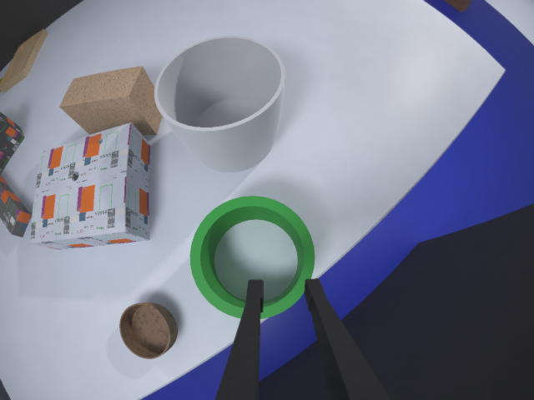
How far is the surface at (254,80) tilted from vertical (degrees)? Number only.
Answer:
5
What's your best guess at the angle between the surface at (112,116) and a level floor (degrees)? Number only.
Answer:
90
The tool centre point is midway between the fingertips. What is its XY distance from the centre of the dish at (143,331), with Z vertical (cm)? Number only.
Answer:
13.1
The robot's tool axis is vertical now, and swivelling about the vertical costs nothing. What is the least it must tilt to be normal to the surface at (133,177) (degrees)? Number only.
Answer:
90
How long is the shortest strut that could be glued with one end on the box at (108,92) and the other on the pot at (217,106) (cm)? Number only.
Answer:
3.6
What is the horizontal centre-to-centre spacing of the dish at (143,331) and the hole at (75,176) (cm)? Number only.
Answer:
16.1
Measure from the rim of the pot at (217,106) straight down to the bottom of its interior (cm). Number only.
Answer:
8.5
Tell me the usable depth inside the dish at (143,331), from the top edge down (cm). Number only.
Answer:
1.9
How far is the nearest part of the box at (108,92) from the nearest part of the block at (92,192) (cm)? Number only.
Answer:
1.2
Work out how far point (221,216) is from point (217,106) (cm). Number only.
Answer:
14.5
